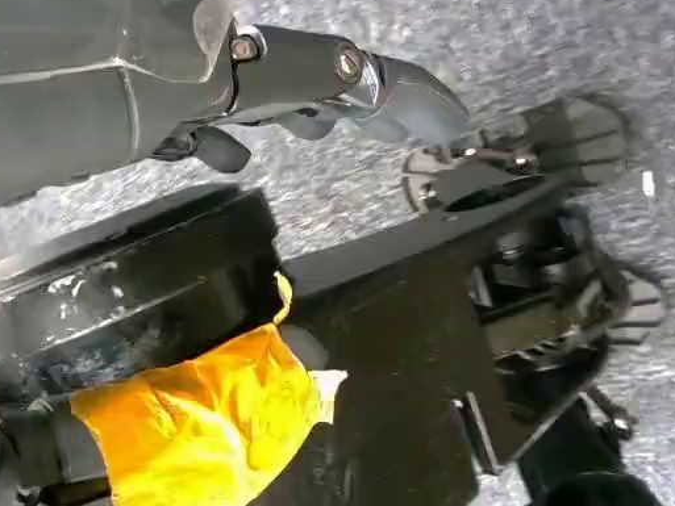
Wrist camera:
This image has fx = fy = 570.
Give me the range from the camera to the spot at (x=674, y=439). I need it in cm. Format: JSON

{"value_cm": 56.9}

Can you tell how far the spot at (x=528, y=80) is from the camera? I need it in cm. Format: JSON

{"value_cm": 52.5}

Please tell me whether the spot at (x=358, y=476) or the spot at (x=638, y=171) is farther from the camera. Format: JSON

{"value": "spot at (x=638, y=171)"}

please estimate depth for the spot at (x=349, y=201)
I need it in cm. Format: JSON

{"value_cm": 65.5}

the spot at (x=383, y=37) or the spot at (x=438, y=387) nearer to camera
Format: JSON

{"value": "spot at (x=438, y=387)"}

